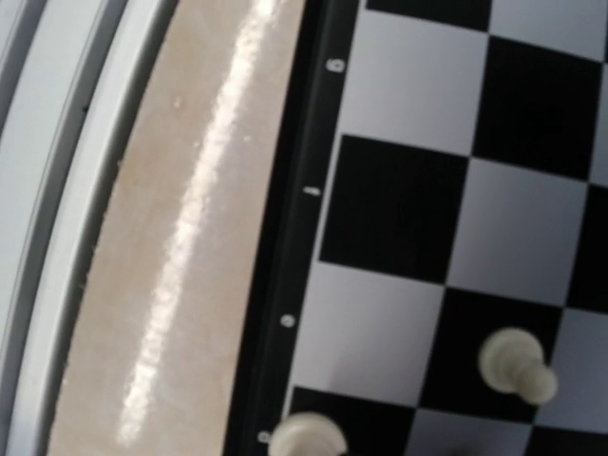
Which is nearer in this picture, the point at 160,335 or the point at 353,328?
the point at 353,328

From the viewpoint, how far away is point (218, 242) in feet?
0.444

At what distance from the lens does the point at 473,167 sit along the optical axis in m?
0.112

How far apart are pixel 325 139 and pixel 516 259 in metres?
0.055

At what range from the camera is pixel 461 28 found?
0.111 meters

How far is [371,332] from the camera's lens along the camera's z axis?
0.116m

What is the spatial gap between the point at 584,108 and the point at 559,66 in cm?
1.3

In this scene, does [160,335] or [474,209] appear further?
[160,335]

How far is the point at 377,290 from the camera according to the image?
115 mm

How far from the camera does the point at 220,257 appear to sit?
5.33 inches

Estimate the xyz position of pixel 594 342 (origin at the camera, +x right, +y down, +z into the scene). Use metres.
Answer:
(0.075, 0.029, 0.111)

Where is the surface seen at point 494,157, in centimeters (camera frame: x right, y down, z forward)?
(4.7, -1.7, 11.2)

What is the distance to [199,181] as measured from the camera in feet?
0.443

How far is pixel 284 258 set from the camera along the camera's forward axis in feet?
0.385

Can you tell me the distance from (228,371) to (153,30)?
0.337 ft

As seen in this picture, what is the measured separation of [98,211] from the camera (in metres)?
0.139

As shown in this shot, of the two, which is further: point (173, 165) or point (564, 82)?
point (173, 165)

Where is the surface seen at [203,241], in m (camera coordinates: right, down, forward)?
(-0.027, 0.004, 0.136)
